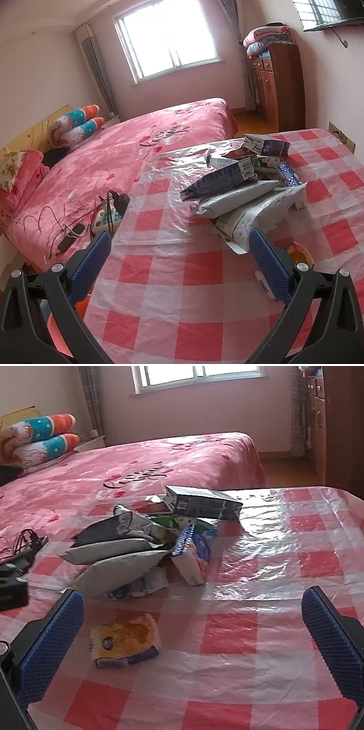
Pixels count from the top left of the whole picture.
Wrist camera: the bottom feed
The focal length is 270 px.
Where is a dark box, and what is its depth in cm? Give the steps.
Position in the image: (204, 502)
Edges: (163, 500), (241, 507)
Span in the image = sqrt((241 - 163)**2 + (507 - 500)**2) = 78 px
Real span ~ 13.8 cm
Distance from the camera = focal length * real span / span in the image = 270 * 13.8 / 78 = 47.8 cm
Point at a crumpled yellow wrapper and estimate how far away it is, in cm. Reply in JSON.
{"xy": [126, 640], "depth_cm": 26.0}
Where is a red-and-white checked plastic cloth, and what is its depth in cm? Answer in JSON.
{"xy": [280, 620], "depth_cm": 26.9}
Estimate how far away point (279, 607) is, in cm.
28.5
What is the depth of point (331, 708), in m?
0.163
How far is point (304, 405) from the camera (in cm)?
229.0
